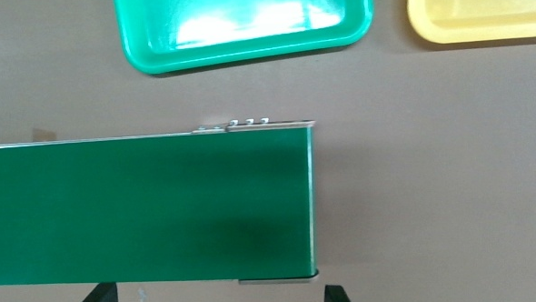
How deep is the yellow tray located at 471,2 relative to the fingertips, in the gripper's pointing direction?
208 mm or so.

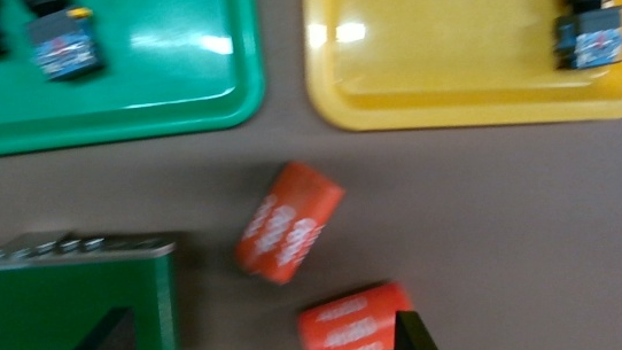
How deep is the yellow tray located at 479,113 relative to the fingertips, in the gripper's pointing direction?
166 mm or so.

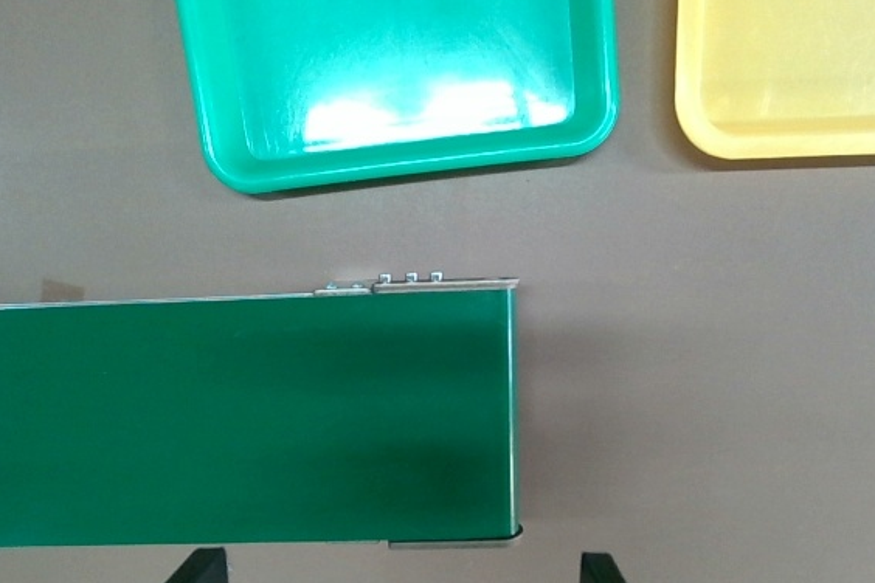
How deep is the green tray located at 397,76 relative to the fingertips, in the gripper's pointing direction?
237 mm or so.

